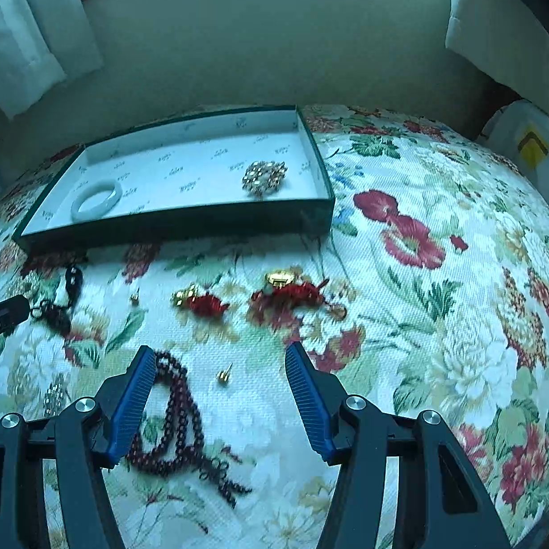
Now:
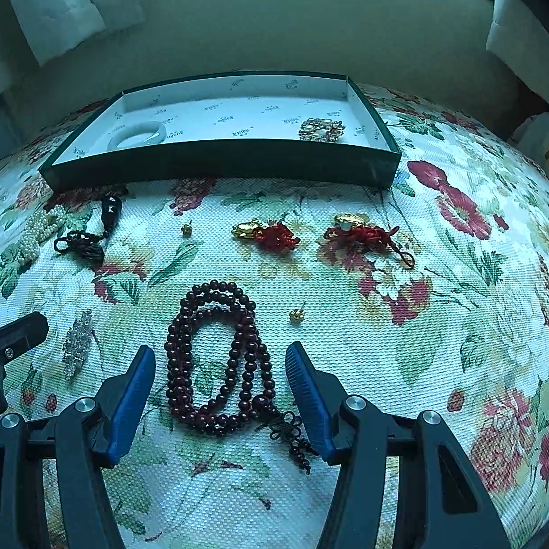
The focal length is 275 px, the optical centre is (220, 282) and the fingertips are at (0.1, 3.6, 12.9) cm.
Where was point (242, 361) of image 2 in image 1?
[176, 417]
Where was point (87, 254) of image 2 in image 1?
[56, 323]
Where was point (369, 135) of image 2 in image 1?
[313, 172]
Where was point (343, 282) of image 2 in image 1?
[269, 342]
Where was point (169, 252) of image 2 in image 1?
[121, 320]
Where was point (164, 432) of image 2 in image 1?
[123, 471]
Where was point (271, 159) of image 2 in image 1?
[206, 222]
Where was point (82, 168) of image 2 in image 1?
[48, 238]
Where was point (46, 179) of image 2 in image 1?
[20, 245]
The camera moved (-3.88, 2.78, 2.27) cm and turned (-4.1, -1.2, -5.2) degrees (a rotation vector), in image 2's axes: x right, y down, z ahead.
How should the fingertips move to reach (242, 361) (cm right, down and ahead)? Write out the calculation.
Match in image 1: (176, 417)
Lens distortion: too large to triangulate
Depth by eye ~ 13.0 cm
Right of the camera = (x - centre x) * depth / focal length = (242 - 220) * 13.0 / 275 = 1.0 cm
Down from the camera = (y - centre y) * depth / focal length = (361 - 282) * 13.0 / 275 = 3.7 cm
Offset = (right, down, depth) - fingertips = (1.0, 3.7, 13.0) - (0.1, 3.6, 12.9) = (0.9, 0.1, 0.1) cm
Between the fingers? yes
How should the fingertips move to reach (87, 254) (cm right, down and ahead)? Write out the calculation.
Match in image 1: (56, 323)
Lens distortion: too large to triangulate
Depth by eye ~ 18.0 cm
Right of the camera ~ -9.6 cm
Down from the camera ~ -2.0 cm
Offset = (right, down, depth) - fingertips = (-9.6, -2.0, 18.0) - (0.1, 3.6, 12.9) = (-9.7, -5.6, 5.1) cm
Between the fingers? no
